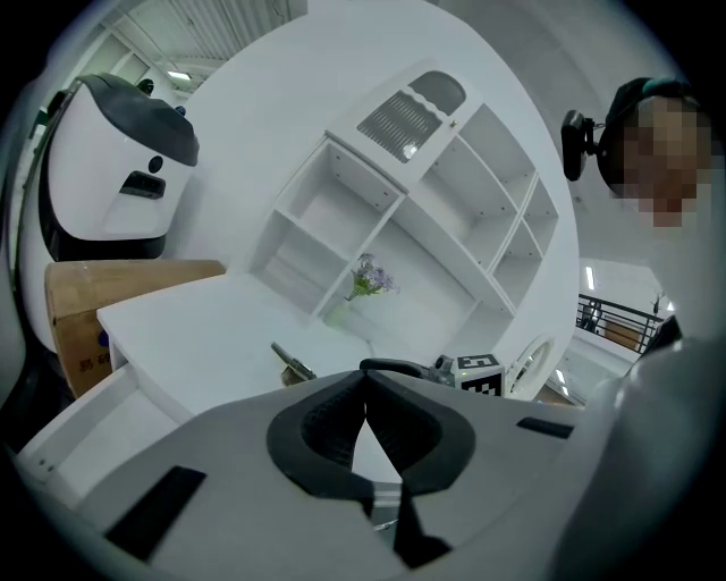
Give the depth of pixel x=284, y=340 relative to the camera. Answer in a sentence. The range from the camera to pixel x=284, y=340 is 15.4 in.
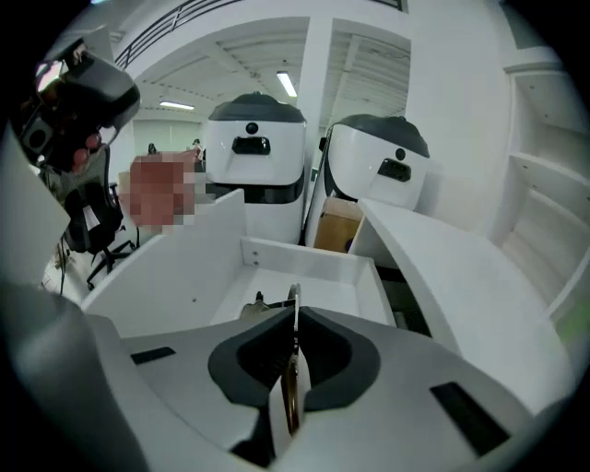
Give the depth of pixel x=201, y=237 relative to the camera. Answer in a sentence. The range from the camera to pixel x=201, y=237 is 6.9 in.
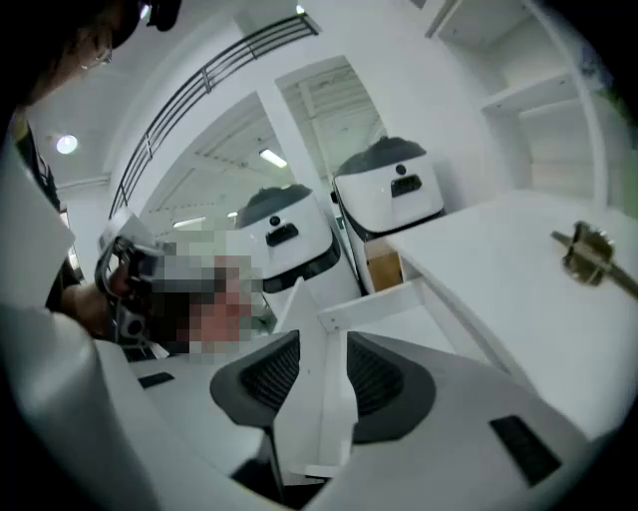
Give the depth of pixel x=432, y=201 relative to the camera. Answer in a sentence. The range from the camera to pixel x=432, y=201 is 24.8 in.
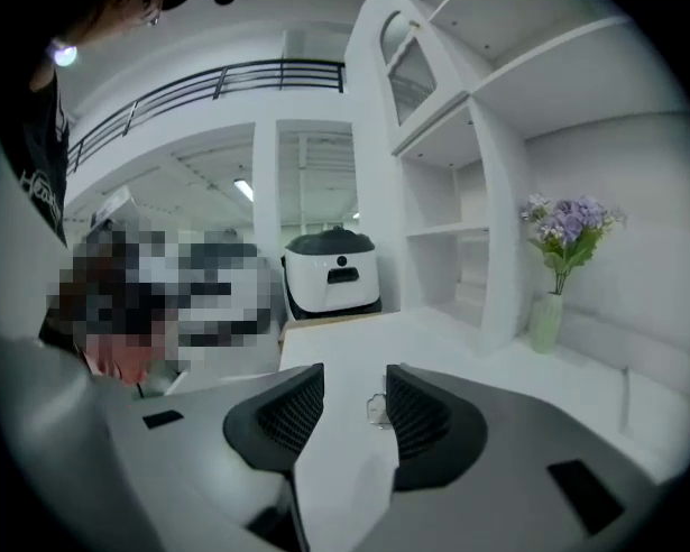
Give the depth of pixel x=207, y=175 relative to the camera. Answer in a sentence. The range from the camera to pixel x=207, y=175 is 90.0 in.
